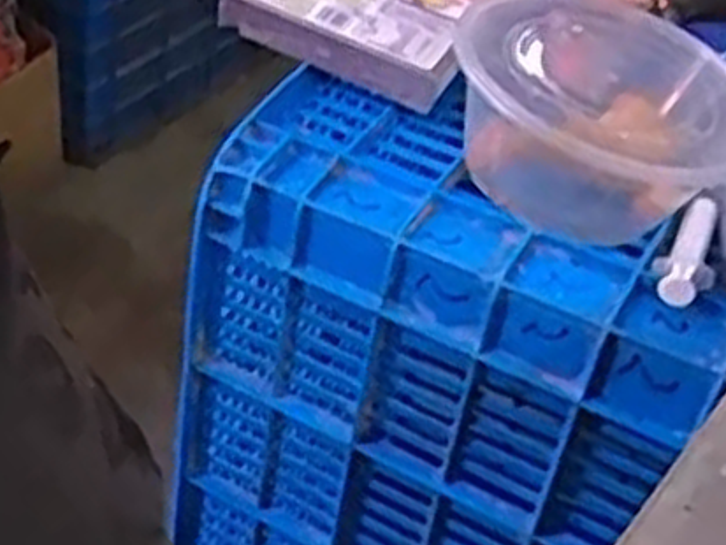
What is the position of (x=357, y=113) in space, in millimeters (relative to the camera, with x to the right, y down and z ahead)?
(-4, -98, 809)

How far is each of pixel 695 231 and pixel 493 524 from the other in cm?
20.7

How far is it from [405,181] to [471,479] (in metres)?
0.181

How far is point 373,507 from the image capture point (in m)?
0.847

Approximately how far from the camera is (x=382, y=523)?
33.55 inches

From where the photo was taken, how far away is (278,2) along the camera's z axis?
813 mm

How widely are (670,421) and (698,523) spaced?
0.260 meters

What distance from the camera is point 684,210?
2.486 feet

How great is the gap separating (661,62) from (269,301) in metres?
0.268

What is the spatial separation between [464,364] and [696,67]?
22.0 cm

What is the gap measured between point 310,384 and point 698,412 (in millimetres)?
238

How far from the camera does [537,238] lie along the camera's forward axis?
72.5cm

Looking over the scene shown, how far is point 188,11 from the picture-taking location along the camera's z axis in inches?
73.84

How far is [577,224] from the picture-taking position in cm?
75.4

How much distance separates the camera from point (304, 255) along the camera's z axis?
2.465 feet

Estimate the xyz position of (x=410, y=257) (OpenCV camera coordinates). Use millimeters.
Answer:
(25, -8, 722)

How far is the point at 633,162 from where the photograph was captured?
25.97 inches

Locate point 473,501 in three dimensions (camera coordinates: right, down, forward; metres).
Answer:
(0.065, 0.137, 0.794)
